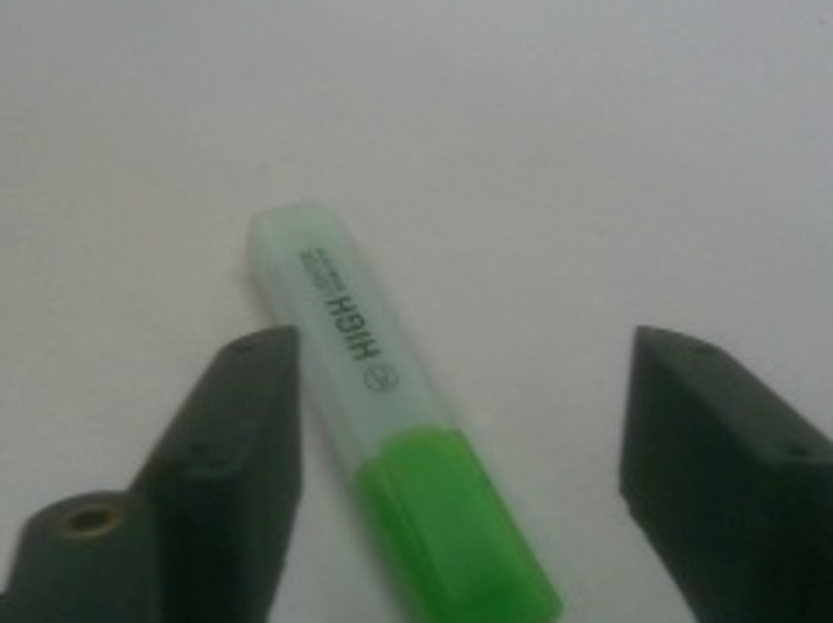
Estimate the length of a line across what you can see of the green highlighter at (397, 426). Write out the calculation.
True size ≈ 2.5 cm
Opposite edges: (337, 455), (444, 404)
Apparent size = √((444 - 337)² + (455 - 404)²) = 119 px
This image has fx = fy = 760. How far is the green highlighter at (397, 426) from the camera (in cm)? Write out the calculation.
Distance from the camera = focal length × true size / apparent size = 760 × 2.5 / 119 = 16.0 cm
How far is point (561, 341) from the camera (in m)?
0.19
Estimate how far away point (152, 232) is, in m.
0.21
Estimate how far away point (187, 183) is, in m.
0.23
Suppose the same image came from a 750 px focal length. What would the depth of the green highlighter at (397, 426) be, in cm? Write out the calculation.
Distance from the camera = focal length × true size / apparent size = 750 × 2.5 / 119 = 15.8 cm
